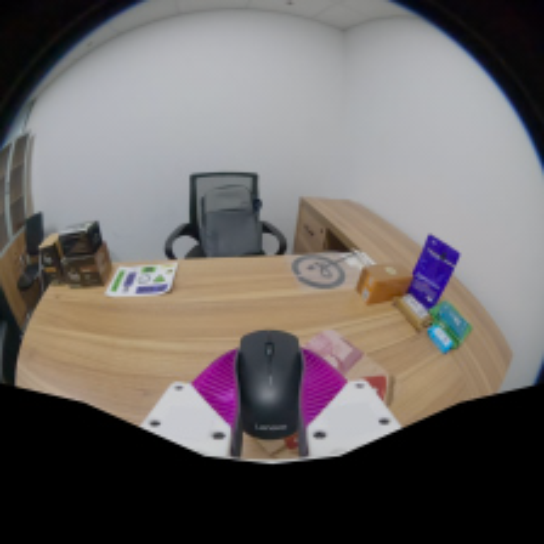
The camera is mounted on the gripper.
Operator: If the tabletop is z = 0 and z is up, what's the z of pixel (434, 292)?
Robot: It's 2.3 in up.
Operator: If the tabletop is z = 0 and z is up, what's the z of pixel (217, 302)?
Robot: It's 0.0 in up.
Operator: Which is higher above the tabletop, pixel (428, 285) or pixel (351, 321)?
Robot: It's pixel (428, 285).
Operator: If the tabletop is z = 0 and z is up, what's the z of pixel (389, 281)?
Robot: Its height is 2.7 in.
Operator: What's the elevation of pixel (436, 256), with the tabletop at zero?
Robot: Its height is 5.9 in.
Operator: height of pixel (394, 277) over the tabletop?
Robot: It's 3.0 in up.
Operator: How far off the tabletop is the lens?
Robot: The camera is at 12.9 in.
